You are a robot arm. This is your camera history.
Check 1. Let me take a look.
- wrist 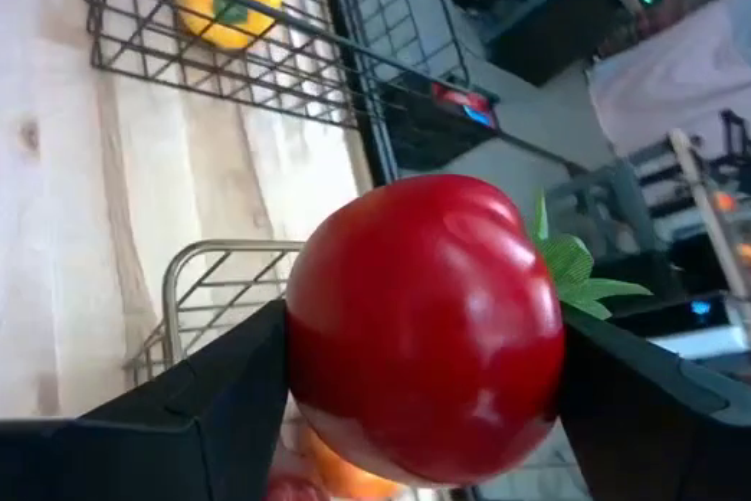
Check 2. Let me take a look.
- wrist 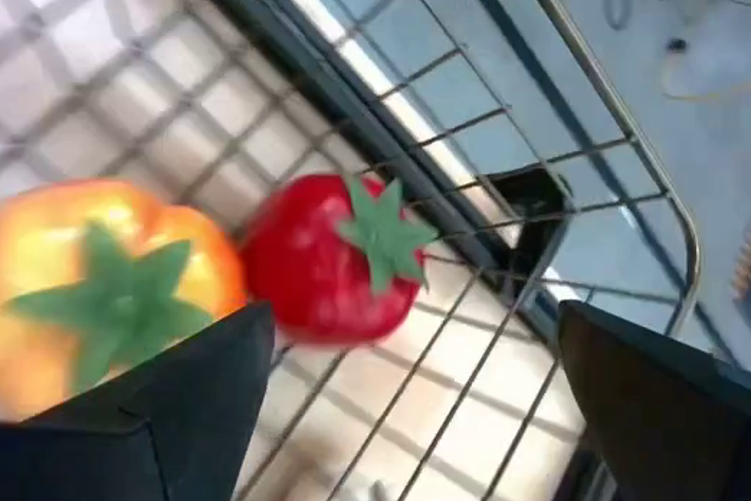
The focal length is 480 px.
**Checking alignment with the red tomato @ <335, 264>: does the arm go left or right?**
left

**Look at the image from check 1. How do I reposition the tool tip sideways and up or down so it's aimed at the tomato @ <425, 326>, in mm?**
left: 4mm, up: 16mm

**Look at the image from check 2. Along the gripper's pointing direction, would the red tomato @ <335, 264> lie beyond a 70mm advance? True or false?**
false

